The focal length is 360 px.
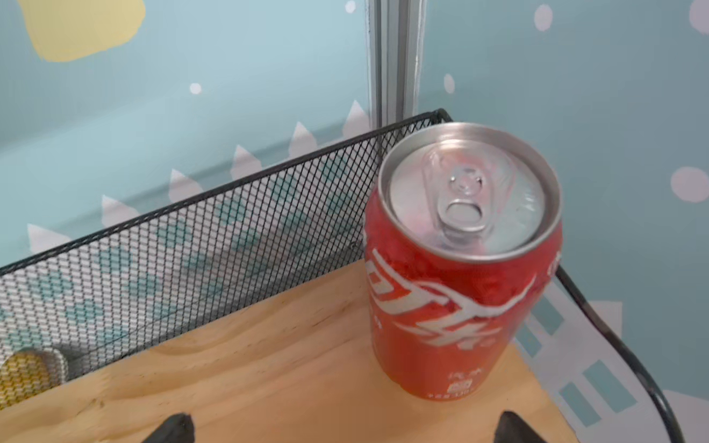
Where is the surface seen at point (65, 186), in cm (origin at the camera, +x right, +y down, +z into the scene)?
(-23.4, -2.6, 28.5)

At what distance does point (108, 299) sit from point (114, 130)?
0.627ft

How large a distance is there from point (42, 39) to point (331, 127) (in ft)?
0.742

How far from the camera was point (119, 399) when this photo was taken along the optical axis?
19.2 cm

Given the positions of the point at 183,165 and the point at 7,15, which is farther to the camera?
the point at 183,165

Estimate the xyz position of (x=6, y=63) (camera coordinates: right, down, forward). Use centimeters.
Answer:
(-21.9, -9.2, 22.2)

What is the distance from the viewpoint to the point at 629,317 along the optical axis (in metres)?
0.217

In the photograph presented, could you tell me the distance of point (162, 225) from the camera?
0.351 meters

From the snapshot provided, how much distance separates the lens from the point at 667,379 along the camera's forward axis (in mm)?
209

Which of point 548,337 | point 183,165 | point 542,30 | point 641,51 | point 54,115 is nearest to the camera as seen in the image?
point 641,51

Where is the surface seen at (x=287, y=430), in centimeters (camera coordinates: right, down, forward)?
(-3.4, 9.9, 17.8)

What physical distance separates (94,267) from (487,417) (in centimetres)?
36.4

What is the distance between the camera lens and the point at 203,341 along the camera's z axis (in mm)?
208

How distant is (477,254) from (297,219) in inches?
13.72

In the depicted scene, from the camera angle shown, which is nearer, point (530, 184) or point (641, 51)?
point (530, 184)

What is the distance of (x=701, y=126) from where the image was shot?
152 mm

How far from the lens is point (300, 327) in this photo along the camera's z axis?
211 millimetres

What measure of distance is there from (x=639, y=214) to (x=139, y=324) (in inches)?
18.70

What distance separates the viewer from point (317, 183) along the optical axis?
1.348 feet

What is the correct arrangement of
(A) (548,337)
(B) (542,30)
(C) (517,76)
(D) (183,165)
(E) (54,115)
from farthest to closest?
(D) (183,165), (A) (548,337), (E) (54,115), (C) (517,76), (B) (542,30)

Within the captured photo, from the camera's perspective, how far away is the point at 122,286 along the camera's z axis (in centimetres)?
37.4

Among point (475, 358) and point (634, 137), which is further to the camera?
point (634, 137)

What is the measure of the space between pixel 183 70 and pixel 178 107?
2.9 centimetres
